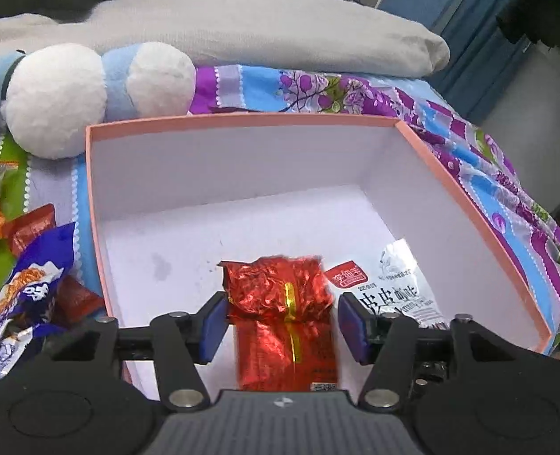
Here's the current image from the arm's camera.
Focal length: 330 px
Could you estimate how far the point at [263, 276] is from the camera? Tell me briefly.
About 15.1 cm.

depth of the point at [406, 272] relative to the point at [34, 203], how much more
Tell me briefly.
Estimated 11.0 cm.

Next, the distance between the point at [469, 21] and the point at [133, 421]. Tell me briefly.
I get 256.2 cm.

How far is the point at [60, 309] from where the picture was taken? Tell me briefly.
It's 21.0 cm away.

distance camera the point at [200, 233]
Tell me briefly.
Approximately 32.0 cm.

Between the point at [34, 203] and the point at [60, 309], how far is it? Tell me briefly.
roughly 13.3 cm

